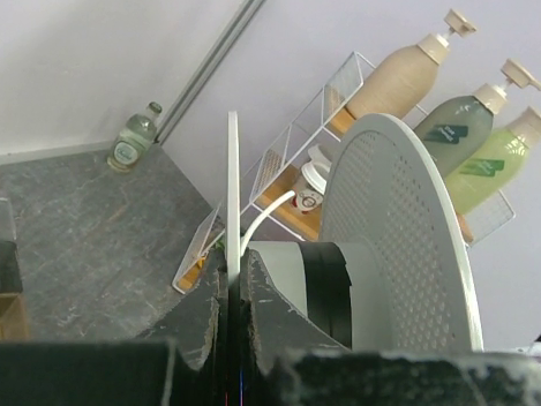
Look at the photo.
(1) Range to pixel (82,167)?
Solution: about 34.2in
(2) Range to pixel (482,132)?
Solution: about 26.1in
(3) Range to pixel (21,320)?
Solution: about 21.2in
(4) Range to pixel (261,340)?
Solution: about 2.9in
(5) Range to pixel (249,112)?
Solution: about 40.3in
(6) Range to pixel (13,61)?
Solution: about 25.3in
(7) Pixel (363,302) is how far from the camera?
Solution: about 6.8in
